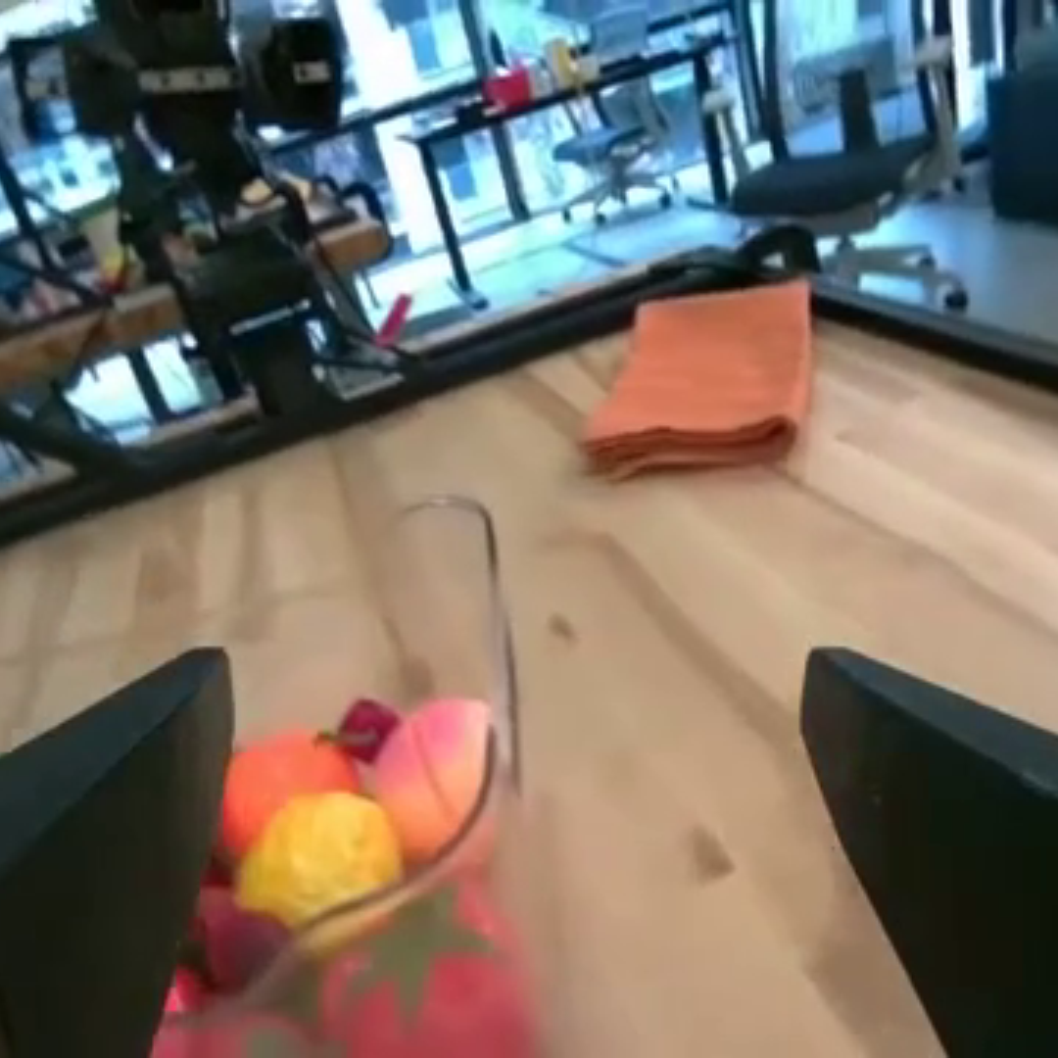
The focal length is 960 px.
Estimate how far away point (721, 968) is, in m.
0.26
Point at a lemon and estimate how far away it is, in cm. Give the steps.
Position in the image: (324, 853)
Opposite edges: (239, 889), (386, 821)
Apparent size = sqrt((386 - 239)**2 + (889 - 821)**2) = 162 px
Physical size ~ 4.6 cm
Distance from the camera = focal length * physical size / apparent size = 960 * 4.6 / 162 = 27.3 cm
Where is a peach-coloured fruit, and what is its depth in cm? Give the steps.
Position in the image: (430, 768)
Opposite edges: (395, 833), (472, 701)
Apparent size = sqrt((472 - 395)**2 + (833 - 701)**2) = 153 px
Physical size ~ 4.9 cm
Distance from the camera = focal length * physical size / apparent size = 960 * 4.9 / 153 = 30.7 cm
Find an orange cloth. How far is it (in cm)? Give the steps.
Position in the image: (709, 398)
Opposite edges: (612, 391), (813, 367)
Apparent size = sqrt((813 - 612)**2 + (391 - 367)**2) = 202 px
Physical size ~ 12.1 cm
Distance from the camera = focal length * physical size / apparent size = 960 * 12.1 / 202 = 57.5 cm
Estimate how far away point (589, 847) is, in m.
0.31
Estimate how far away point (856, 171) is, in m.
2.46
